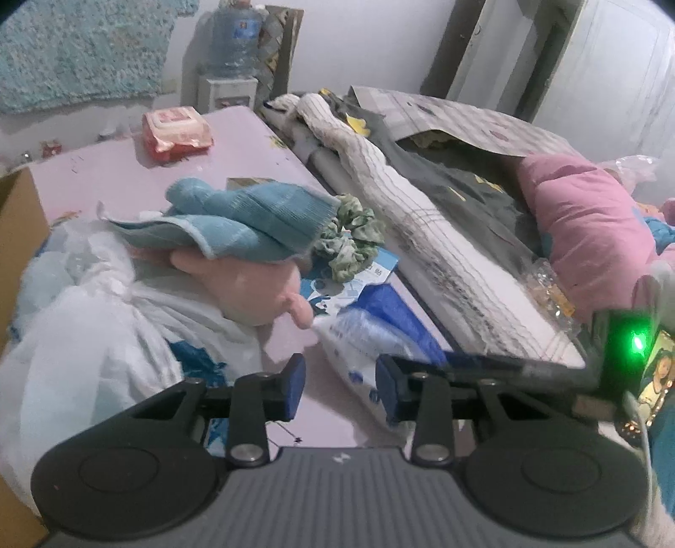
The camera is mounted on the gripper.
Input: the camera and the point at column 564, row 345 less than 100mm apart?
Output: no
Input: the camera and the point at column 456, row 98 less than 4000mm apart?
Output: yes
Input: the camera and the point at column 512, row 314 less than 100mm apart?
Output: no
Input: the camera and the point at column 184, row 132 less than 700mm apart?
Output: yes
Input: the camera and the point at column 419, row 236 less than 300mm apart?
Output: no
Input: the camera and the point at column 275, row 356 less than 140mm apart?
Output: no
